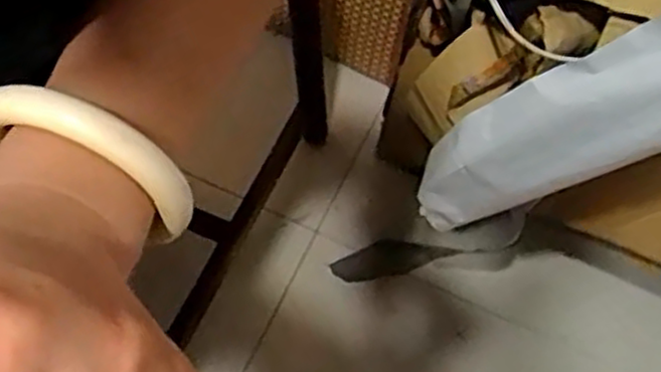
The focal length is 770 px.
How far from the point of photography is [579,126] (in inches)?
26.78

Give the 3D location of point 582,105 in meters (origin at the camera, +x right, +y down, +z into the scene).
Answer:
(0.215, -0.070, 0.678)

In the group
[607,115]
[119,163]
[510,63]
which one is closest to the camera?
[119,163]

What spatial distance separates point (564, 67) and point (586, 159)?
3.18 inches

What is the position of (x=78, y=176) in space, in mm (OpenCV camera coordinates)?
(-75, -3, 225)

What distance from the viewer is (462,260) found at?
1.016 m

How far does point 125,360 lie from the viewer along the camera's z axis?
157mm

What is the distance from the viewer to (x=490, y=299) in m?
1.012

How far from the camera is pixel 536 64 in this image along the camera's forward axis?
706mm

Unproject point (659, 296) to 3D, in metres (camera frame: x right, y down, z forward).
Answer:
(0.421, 0.139, 1.041)

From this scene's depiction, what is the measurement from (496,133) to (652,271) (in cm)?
44.6

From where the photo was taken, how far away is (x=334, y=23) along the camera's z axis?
3.792 ft

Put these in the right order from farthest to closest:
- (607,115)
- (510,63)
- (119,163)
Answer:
(510,63), (607,115), (119,163)

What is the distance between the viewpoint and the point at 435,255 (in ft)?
3.336

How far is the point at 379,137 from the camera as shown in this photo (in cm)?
107.2

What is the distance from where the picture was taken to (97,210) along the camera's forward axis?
22.4cm

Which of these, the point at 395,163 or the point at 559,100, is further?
the point at 395,163

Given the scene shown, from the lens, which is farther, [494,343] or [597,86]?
[494,343]

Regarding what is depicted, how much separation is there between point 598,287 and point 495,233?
17.4 cm

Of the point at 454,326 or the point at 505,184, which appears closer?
the point at 505,184

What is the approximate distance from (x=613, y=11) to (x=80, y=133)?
583 millimetres

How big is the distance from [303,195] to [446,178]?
0.348 metres

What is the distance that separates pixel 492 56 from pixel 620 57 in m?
0.139
